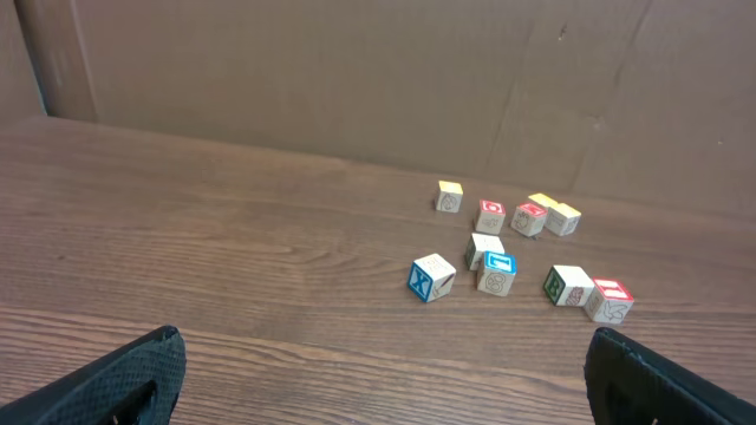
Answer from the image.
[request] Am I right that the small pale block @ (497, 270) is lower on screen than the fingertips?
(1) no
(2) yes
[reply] 1
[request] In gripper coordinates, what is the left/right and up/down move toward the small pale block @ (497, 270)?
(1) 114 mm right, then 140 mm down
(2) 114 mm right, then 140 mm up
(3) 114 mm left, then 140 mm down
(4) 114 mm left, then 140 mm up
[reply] 1
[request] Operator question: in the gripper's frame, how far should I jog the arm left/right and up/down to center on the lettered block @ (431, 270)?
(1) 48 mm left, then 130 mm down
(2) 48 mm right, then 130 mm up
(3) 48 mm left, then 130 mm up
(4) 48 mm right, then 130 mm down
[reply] 4
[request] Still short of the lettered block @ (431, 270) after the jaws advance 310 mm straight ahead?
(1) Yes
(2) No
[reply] 2
